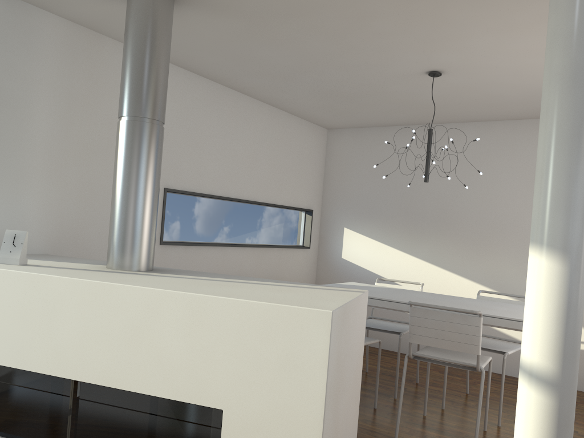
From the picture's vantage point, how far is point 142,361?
1.85 metres

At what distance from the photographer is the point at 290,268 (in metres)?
5.00

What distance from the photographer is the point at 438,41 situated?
9.19 ft

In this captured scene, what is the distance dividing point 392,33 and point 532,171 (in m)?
2.22

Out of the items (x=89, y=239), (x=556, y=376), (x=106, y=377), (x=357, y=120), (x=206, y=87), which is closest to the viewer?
(x=556, y=376)

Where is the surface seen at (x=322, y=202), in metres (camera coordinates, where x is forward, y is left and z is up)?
(5.41, -0.33, 0.32)

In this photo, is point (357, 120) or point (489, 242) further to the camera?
point (357, 120)

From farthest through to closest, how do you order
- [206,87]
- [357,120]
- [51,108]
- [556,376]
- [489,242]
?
[357,120] > [489,242] > [206,87] > [51,108] > [556,376]

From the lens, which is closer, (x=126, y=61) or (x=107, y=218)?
(x=126, y=61)

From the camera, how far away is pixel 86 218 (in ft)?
10.2

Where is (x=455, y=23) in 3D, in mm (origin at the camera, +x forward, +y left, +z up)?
(2544, -822, 1052)

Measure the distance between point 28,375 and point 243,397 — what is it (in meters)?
0.94

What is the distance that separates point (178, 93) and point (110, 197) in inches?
37.3

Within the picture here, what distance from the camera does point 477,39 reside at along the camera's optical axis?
8.92ft

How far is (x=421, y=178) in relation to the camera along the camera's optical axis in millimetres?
4823

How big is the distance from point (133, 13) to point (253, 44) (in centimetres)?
88

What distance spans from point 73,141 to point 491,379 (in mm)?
3612

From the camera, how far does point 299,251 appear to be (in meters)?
5.11

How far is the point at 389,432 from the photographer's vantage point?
285 centimetres

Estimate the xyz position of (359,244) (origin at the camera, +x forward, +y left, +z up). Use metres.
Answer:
(5.15, -0.69, -0.12)

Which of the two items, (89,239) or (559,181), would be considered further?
(89,239)

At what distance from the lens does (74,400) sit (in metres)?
1.94

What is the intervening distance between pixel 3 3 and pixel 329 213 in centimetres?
348
